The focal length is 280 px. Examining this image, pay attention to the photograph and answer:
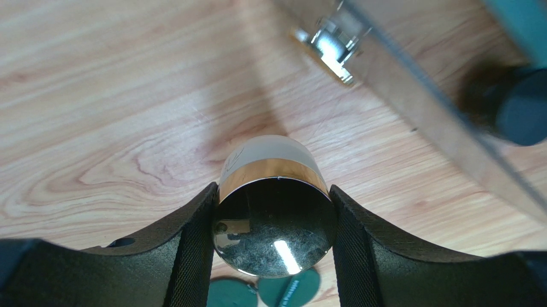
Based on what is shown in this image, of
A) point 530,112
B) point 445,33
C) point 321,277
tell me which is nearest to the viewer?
point 530,112

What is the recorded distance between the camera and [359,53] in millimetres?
173

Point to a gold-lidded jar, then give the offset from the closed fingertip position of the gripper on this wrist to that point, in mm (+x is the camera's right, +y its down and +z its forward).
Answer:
(272,217), offset (-1, 6, -35)

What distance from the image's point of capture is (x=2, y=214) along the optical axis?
0.604ft

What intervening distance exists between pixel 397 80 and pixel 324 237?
12.1 cm

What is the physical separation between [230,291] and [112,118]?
15.6 cm

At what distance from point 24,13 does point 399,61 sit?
0.216 meters

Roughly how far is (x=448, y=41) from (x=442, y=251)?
16.0 cm

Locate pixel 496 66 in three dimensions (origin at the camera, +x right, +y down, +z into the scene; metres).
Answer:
(0.148, -0.061, 0.185)

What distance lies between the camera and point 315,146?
192 millimetres

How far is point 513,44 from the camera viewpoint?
180 mm

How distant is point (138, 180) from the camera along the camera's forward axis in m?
0.186

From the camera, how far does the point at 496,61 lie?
0.183m

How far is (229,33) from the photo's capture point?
0.526 feet

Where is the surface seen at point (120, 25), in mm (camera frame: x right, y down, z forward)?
(-87, -73, 153)

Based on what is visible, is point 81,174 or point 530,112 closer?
point 530,112

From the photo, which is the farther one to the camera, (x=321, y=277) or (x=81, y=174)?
(x=321, y=277)

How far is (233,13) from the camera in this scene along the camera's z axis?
0.157 meters
